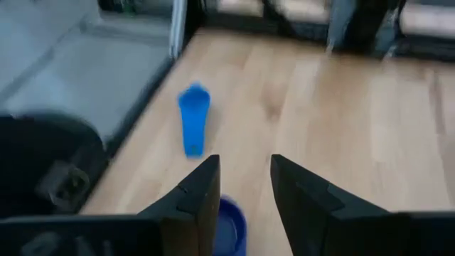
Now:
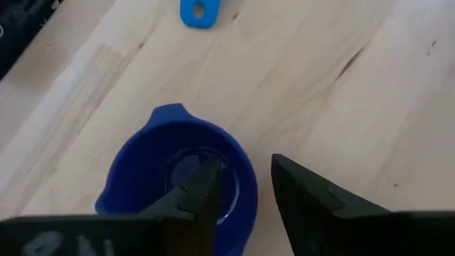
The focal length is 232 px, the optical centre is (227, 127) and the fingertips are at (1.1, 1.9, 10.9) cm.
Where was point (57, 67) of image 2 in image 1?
[117, 194]
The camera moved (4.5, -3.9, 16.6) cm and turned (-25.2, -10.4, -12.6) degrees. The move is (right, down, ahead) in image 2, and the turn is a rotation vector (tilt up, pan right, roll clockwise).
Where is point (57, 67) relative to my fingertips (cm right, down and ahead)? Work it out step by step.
In image 1: (117, 194)
Lens distortion: small
With the camera's turn undone = (117, 194) rotated by (25.2, 10.4, 12.6) degrees = (166, 70)
Shift in x = 166 - 57 = 109 px
Pixels from centre = 166 - 227 = -61 px
Depth = (focal length * move right - pixels from centre * move ahead) / shift = (232 * 4.5 - (-61) * 16.6) / 109 = (1044 - (-1012.6)) / 109 = 2056.6 / 109 = 18.9 cm
Right of the camera: about -14.1 cm
Down from the camera: about -5.0 cm
From the fingertips = (right, down, depth) - fingertips = (-14.1, -5.0, 18.9) - (1.1, 1.9, 10.9) = (-15.2, -6.9, 8.0) cm
Between the fingers? no
